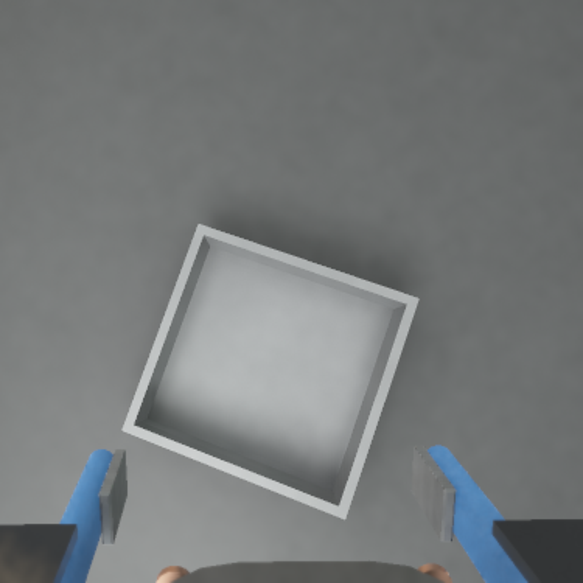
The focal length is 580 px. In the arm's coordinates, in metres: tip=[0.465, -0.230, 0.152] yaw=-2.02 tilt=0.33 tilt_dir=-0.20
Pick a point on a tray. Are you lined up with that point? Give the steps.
Tray: pixel (271, 369)
Spot straight below the gripper: (271, 398)
Gap right in the picture ≈ 0.000 m
Gap up in the picture ≈ 0.018 m
Picture right, in the arm's axes = (cos(yaw), sin(yaw)) = (cos(-2.02), sin(-2.02)) = (-0.434, -0.901)
Picture up, in the arm's axes = (-sin(yaw), cos(yaw)) = (0.901, -0.434)
Move = gap right × picture right + gap up × picture up = 0.000 × (-0.434, -0.901) + 0.018 × (0.901, -0.434) = (0.016, -0.008) m
Target = tip + move = (0.465, -0.230) + (0.016, -0.008) = (0.481, -0.238) m
Distance to move = √(0.016² + (-0.008)²) = 0.018 m
Lined up (within 0.02 m)? 0.018 < 0.02, so yes
